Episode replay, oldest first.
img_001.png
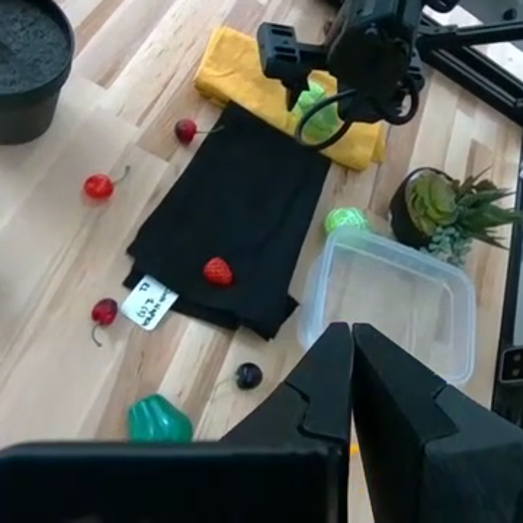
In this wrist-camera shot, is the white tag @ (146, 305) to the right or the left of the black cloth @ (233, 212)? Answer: left
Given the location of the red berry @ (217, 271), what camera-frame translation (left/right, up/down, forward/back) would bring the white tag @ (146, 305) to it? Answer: right by 6.1 cm; up by 3.2 cm; forward by 2.2 cm
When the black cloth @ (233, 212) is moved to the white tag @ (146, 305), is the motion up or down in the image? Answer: down
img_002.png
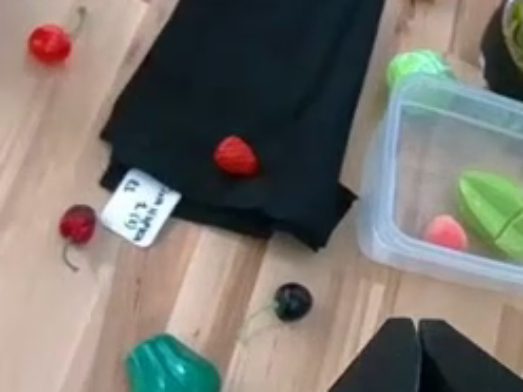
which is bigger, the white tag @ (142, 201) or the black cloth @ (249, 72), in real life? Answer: the black cloth
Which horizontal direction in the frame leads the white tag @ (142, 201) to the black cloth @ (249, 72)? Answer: right
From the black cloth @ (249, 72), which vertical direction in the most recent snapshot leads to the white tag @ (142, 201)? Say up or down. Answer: down
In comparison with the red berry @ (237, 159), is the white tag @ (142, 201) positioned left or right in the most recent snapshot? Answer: left
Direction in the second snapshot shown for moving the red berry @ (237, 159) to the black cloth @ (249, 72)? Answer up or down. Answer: up
